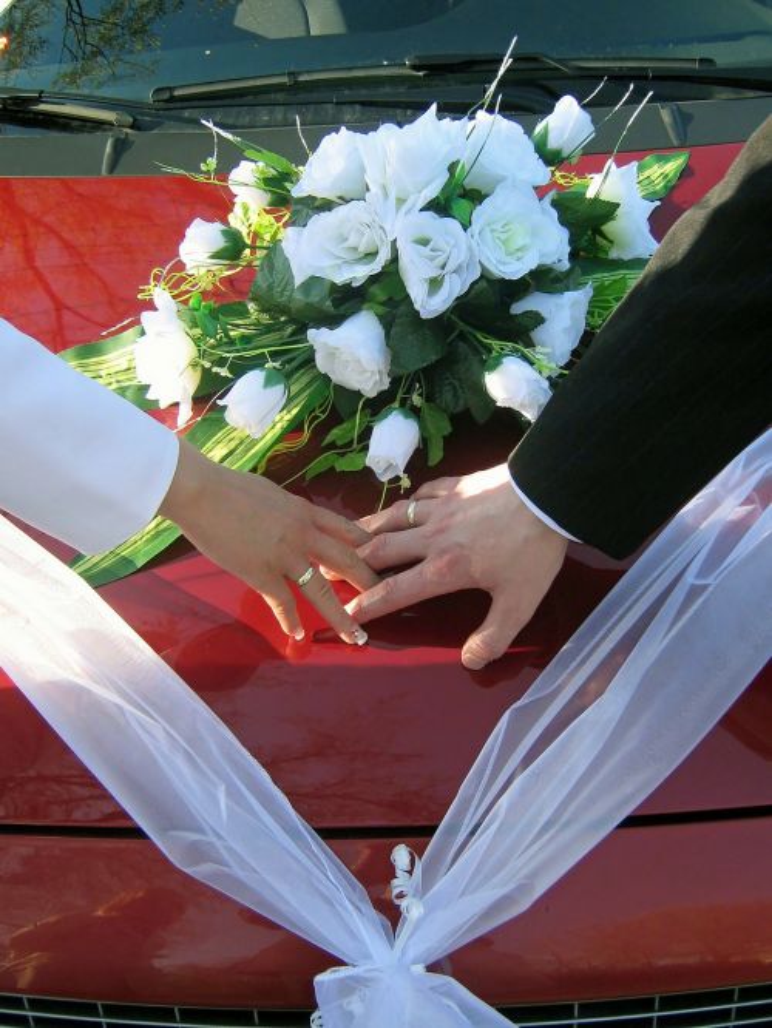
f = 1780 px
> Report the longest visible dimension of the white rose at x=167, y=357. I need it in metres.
0.11 metres
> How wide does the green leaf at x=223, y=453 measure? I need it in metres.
0.05 metres
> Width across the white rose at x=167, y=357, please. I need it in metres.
0.05 metres
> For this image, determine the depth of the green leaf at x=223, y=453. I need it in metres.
1.46 metres
